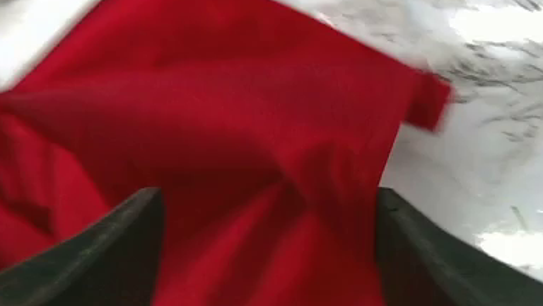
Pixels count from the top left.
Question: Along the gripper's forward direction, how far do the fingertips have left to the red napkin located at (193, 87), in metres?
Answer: Measured along the approach axis, the fingertips are short of the red napkin located at (193, 87) by 0.110 metres.

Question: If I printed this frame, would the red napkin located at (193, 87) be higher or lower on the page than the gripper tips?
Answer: In the frame, the red napkin located at (193, 87) appears higher than the gripper tips.

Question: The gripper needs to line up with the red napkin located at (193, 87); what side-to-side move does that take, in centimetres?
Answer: Laterally, the red napkin located at (193, 87) lies away from the gripper tips by 4.0 centimetres to the left.

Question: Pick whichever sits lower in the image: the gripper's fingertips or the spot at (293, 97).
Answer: The gripper's fingertips are lower in the image.

